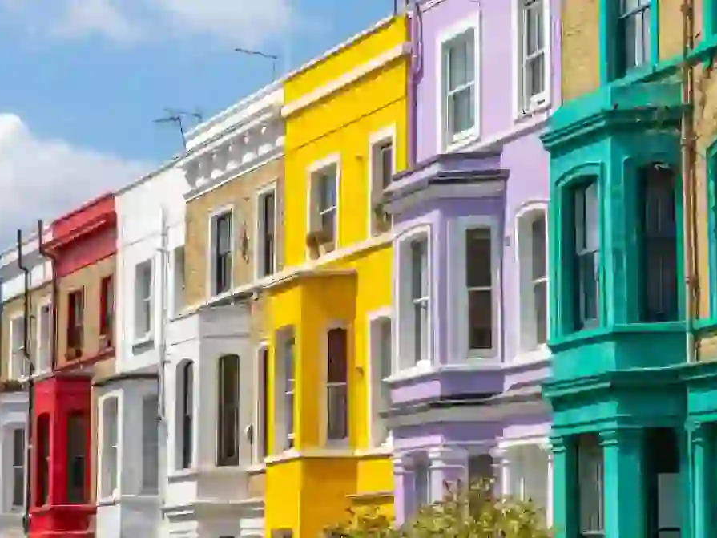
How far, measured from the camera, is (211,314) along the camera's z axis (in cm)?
4249

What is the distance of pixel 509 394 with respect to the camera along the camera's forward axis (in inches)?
1273

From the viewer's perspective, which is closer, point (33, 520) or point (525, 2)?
point (525, 2)

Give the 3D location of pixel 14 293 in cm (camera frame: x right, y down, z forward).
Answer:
(-859, 60, 5754)

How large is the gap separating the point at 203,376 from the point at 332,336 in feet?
16.1

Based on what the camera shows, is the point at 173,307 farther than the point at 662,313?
Yes

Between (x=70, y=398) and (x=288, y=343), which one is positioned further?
(x=70, y=398)

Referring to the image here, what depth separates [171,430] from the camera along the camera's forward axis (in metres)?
44.3

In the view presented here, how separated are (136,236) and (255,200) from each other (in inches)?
269

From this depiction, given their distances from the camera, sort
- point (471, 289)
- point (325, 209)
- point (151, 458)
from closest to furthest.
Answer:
point (471, 289)
point (325, 209)
point (151, 458)

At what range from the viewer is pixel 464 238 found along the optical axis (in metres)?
33.7

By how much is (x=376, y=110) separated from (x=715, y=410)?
1257 centimetres

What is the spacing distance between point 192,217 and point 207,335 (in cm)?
384

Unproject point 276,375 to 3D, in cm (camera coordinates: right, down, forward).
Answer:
(-141, 184, 3972)

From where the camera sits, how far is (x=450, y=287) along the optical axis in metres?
33.8

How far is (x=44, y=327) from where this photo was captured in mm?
55173

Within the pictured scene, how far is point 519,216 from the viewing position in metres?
32.8

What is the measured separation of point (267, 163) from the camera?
42098 mm

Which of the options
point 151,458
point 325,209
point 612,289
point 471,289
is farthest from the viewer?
point 151,458

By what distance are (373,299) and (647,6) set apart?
30.3 ft

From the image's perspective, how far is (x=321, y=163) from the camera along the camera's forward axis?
39.8 meters

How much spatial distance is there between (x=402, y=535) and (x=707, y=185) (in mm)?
6565

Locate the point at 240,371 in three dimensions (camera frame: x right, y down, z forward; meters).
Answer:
(-2.16, 1.88, 42.11)
